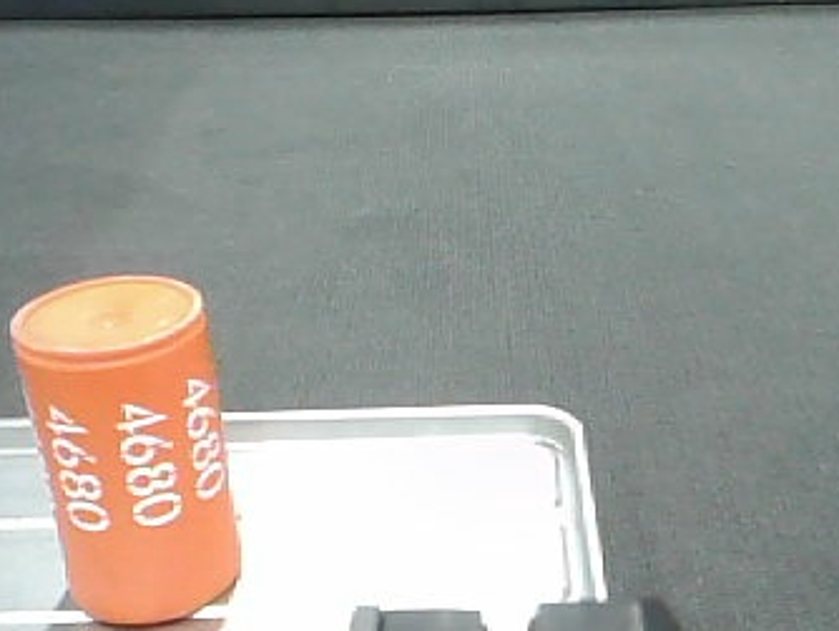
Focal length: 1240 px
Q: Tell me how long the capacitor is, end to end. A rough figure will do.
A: 4 inches end to end.
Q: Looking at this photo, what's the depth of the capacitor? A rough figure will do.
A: Depth: 12 inches.
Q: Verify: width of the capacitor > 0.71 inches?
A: yes
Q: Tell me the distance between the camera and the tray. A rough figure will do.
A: The tray sits about 14 inches away.
